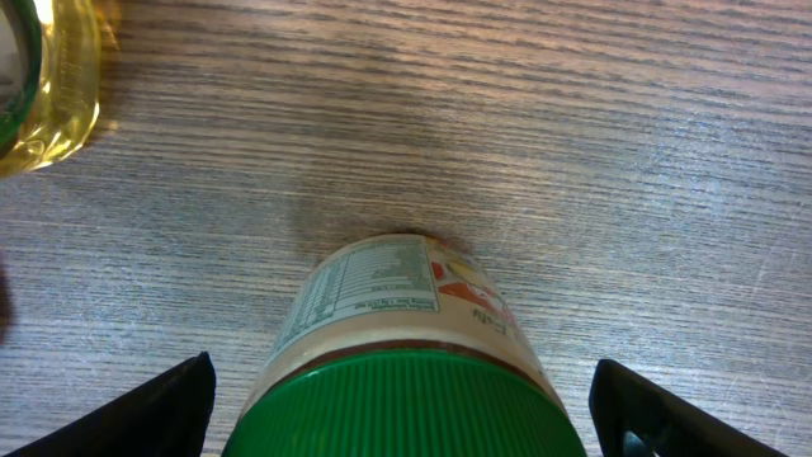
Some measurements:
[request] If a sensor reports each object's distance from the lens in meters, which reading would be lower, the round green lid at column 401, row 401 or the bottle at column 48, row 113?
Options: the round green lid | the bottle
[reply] the round green lid
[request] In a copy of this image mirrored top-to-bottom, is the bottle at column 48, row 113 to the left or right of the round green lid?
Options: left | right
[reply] left
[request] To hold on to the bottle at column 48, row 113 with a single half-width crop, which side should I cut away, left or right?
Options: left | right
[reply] right
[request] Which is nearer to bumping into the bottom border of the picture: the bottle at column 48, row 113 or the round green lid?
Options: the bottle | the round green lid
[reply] the round green lid
